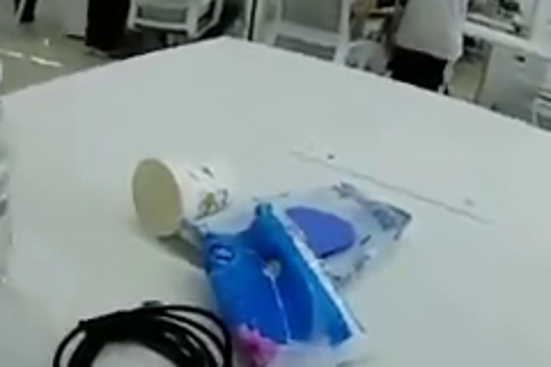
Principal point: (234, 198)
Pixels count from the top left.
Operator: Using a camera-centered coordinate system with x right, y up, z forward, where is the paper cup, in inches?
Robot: (-2.1, -0.4, 16.3)
